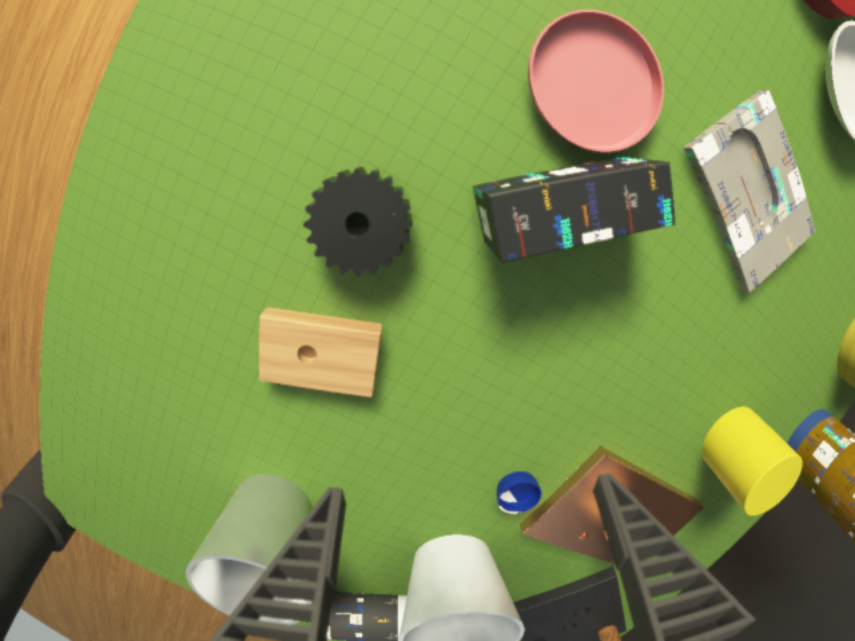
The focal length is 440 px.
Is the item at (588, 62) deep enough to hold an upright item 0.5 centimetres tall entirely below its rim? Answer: yes
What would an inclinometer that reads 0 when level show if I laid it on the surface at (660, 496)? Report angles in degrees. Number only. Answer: 0
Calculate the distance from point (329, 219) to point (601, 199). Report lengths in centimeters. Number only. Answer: 12.2
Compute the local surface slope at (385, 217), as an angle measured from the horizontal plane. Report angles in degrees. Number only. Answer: 0
